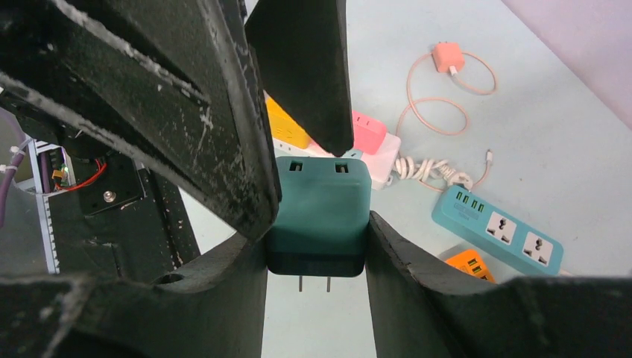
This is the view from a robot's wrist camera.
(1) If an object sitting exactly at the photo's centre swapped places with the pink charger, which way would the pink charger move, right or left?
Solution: left
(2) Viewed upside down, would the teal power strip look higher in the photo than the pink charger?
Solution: yes
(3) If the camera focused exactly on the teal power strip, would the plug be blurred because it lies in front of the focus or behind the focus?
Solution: in front of the focus
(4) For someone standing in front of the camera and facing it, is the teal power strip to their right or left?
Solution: left
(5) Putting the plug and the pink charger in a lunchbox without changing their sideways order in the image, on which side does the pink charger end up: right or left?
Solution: right
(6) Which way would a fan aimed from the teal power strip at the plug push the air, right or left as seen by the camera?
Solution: left
